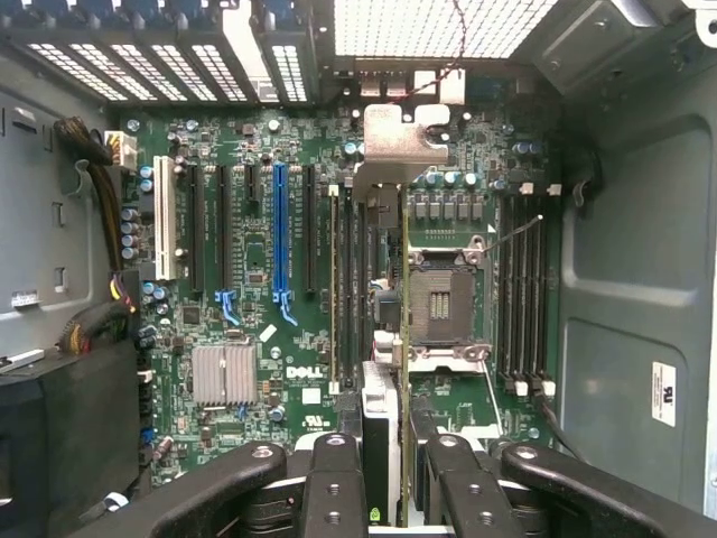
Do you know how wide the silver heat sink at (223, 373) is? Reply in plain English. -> Probably around 4.5 centimeters.
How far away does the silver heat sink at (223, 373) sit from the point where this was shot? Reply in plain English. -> Estimated at 31.5 centimeters.
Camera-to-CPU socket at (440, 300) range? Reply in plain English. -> The CPU socket at (440, 300) sits about 32.4 centimeters away.
